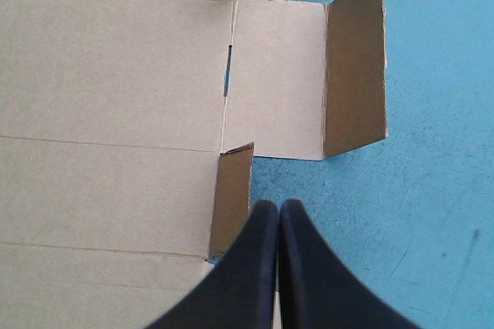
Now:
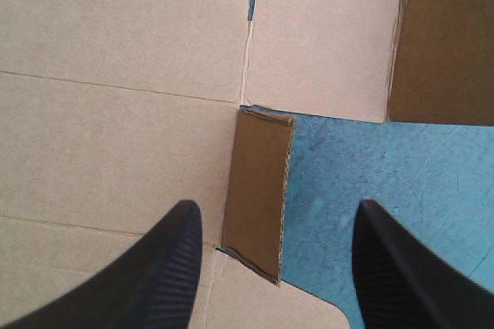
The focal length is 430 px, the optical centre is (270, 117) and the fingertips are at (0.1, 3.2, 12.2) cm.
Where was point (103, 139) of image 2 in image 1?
[121, 183]
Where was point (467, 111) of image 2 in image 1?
[364, 136]
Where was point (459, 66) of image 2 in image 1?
[358, 110]
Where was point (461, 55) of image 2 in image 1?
[358, 104]
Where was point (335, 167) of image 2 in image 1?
[290, 194]
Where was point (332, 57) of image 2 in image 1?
[283, 117]
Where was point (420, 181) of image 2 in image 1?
[351, 200]
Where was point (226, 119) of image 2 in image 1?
[210, 163]
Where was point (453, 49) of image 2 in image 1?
[354, 102]
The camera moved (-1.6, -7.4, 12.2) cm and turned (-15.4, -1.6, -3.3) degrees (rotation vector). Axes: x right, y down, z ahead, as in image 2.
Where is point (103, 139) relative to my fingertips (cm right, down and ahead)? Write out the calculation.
In image 1: (121, 183)
Lens distortion: small
Corrected for the turn = (121, 183) rotated by (15.4, 1.6, 3.3) degrees = (135, 58)
Parallax in y = 58 - 139 = -81 px
Pixels from centre = 58 - 117 = -59 px
Depth = (focal length * move down - pixels from centre * move ahead) / parallax = (430 * (-7.4) - (-59) * 12.2) / (-81) = (-3182 - (-719.8)) / (-81) = -2462.2 / (-81) = 30.4 cm
Right of the camera = (x - centre x) * depth / focal length = (103 - 270) * 30.4 / 430 = -11.8 cm
Down from the camera = (y - centre y) * depth / focal length = (139 - 117) * 30.4 / 430 = 1.6 cm
From the fingertips = (right, down, depth) - fingertips = (-11.8, 1.6, 30.4) - (0.1, 3.2, 12.2) = (-11.9, -1.6, 18.2) cm
If I closed now, would that point be between the fingertips? no
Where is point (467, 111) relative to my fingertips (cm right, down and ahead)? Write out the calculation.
In image 1: (364, 136)
Lens distortion: small
Corrected for the turn = (364, 136) rotated by (15.4, 1.6, 3.3) degrees = (381, 25)
Parallax in x = 381 - 467 = -86 px
Pixels from centre = 381 - 270 = 111 px
Depth = (focal length * move right - pixels from centre * move ahead) / parallax = (430 * (-1.6) - 111 * 12.2) / (-86) = (-688 - 1354.2) / (-86) = -2042.2 / (-86) = 23.7 cm
Right of the camera = (x - centre x) * depth / focal length = (467 - 270) * 23.7 / 430 = 10.9 cm
Down from the camera = (y - centre y) * depth / focal length = (111 - 117) * 23.7 / 430 = -0.3 cm
From the fingertips = (right, down, depth) - fingertips = (10.9, -0.3, 23.7) - (0.1, 3.2, 12.2) = (10.8, -3.5, 11.5) cm
If I closed now, would that point be between the fingertips? no
